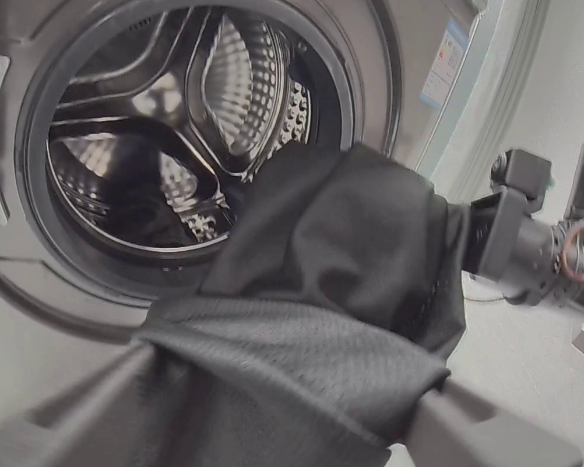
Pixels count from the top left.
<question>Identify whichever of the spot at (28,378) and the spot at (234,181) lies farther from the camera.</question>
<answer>The spot at (234,181)</answer>
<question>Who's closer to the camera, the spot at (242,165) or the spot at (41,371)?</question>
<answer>The spot at (41,371)</answer>
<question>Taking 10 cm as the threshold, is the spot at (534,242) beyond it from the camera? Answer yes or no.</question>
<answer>Yes</answer>
